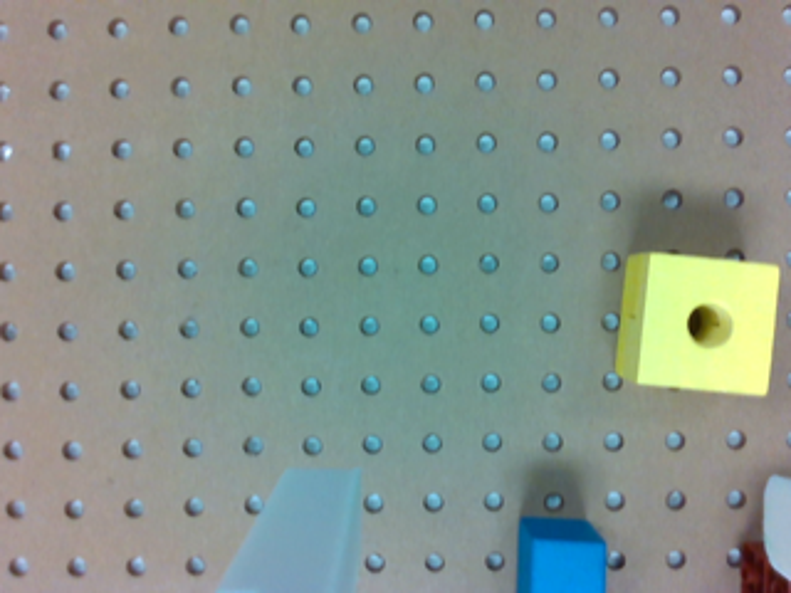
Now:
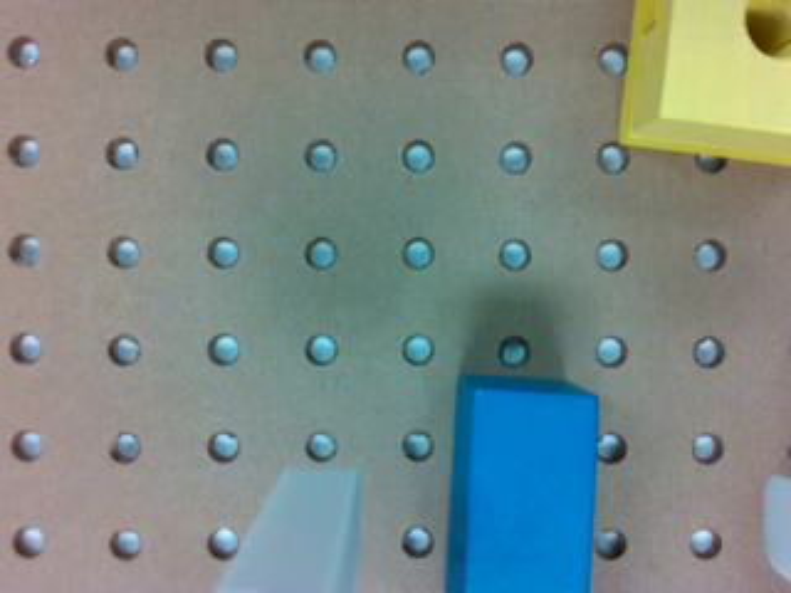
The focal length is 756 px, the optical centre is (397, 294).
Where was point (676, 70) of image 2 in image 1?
[645, 356]
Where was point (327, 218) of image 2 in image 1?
[436, 422]
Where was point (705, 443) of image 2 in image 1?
[675, 555]
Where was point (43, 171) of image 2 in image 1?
[264, 399]
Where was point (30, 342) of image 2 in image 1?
[259, 501]
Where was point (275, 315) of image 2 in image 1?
[405, 482]
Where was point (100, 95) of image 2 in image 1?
[297, 352]
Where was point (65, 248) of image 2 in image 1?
[278, 444]
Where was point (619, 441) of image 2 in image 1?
[620, 555]
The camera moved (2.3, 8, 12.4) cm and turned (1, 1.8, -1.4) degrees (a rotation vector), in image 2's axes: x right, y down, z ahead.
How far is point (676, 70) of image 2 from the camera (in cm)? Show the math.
Match in image 1: (645, 356)
Lens distortion: small
Without the rotation = (645, 356) rotated by (-1, -1.8, 1.4) degrees = (618, 374)
Shift in y = 374 - 70 = 304 px
Pixels from centre = 374 - 294 = 80 px
Depth = (focal length * move down - pixels from centre * move ahead) / shift = (756 * 8 - 80 * 12.4) / 304 = (6048 - 992) / 304 = 5056 / 304 = 16.6 cm
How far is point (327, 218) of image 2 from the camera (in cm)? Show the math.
Match in image 1: (436, 422)
Lens distortion: small
Without the rotation = (436, 422) rotated by (-1, -1.8, 1.4) degrees = (409, 436)
Shift in y = 436 - 218 = 218 px
Pixels from centre = 436 - 294 = 142 px
Depth = (focal length * move down - pixels from centre * move ahead) / shift = (756 * 8 - 142 * 12.4) / 218 = (6048 - 1760.8) / 218 = 4287.2 / 218 = 19.7 cm
